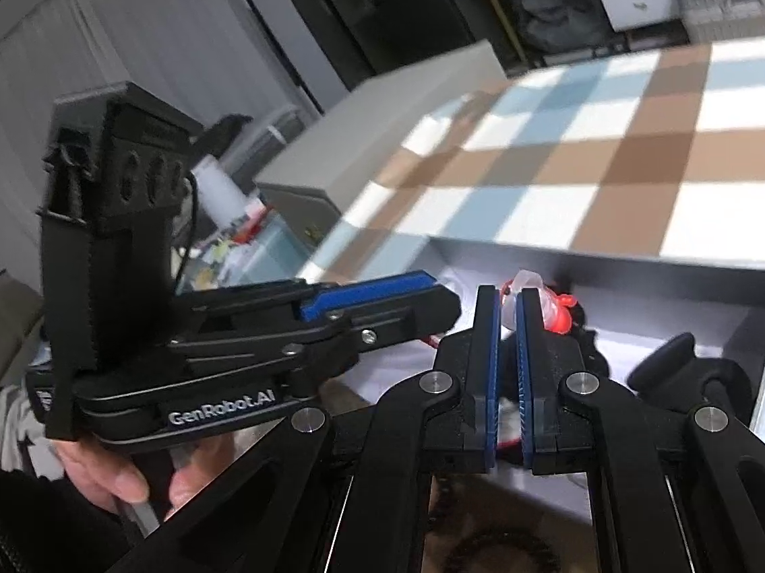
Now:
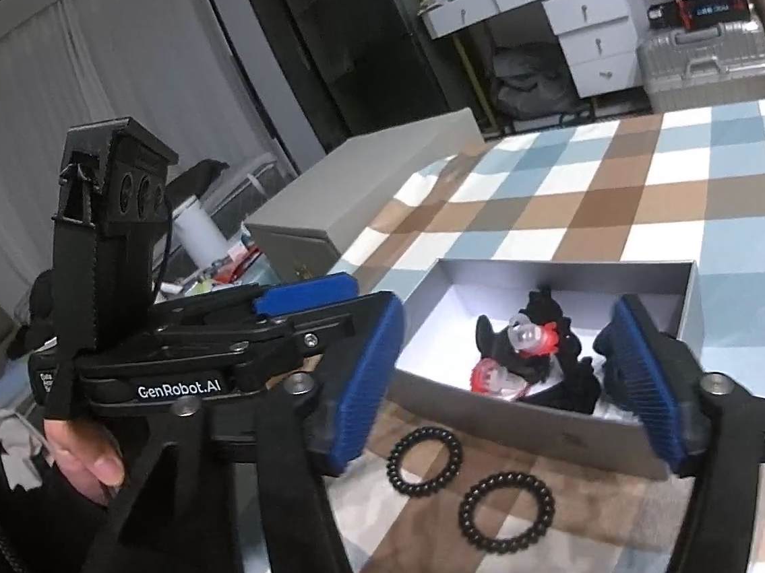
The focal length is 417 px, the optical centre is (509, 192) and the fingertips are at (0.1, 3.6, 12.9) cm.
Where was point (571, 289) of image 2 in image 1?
[601, 286]
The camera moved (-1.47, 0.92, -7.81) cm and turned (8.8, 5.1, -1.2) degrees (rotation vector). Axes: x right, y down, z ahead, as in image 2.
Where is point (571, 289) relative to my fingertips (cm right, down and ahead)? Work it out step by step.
Match in image 1: (601, 286)
Lens distortion: small
With the camera's turn undone = (601, 286) rotated by (-8.8, -5.1, 1.2) degrees = (563, 356)
Disparity in y = 356 − 289 = 67 px
Pixels from centre = 356 − 192 = 164 px
Depth = (focal length × move down − pixels from centre × move ahead) ÷ disparity = (417 × 0.92 − 164 × (-7.81)) ÷ 67 = (383.64 − (-1280.84)) ÷ 67 = 1664.48 ÷ 67 = 24.8 cm
Right of the camera ≈ 3.8 cm
Down from the camera ≈ 6.0 cm
From the fingertips = (right, down, depth) − fingertips = (3.8, 6.0, 24.8) − (0.1, 3.6, 12.9) = (3.7, 2.4, 11.9) cm
If I closed now, would that point be between the fingertips? no
